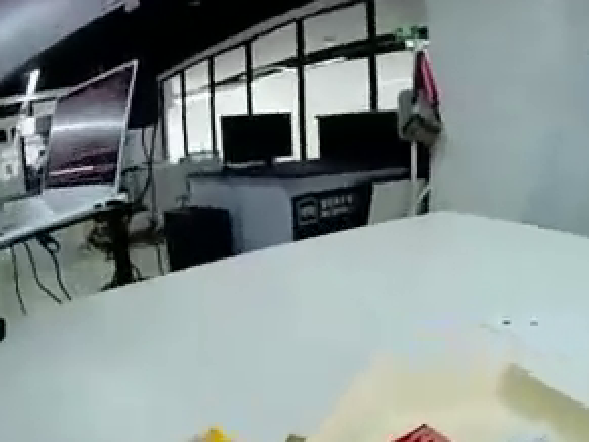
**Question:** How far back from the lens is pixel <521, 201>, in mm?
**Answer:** 2347 millimeters

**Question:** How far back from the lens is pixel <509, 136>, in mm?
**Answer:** 2337 millimeters

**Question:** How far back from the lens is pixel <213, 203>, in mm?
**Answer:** 2861 millimeters

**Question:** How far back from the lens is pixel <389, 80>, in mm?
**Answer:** 3687 millimeters

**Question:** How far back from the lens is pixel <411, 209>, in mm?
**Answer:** 2763 millimeters

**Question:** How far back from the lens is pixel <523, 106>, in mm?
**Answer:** 2259 millimeters

